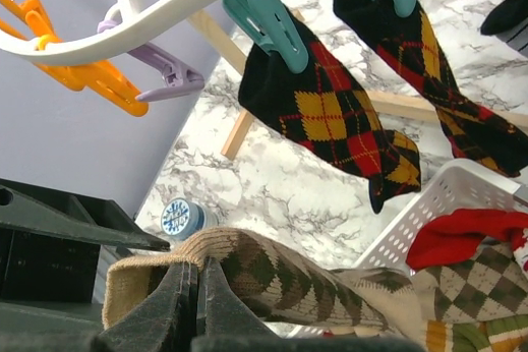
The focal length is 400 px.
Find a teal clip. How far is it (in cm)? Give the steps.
Location: (256, 9)
Edges: (252, 40), (290, 18)
Span in the image = sqrt((290 - 252)**2 + (40 - 18)**2) = 44 px
True span ~ 2.3 cm
Distance = focal length * true span / span in the image = 400 * 2.3 / 44 = 20.9 cm
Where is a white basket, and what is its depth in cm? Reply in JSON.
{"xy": [462, 184], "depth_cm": 40.9}
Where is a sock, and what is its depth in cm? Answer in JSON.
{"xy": [319, 108], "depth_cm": 24.6}
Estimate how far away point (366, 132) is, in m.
0.295
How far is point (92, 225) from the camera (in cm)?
18.1
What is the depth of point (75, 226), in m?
0.180
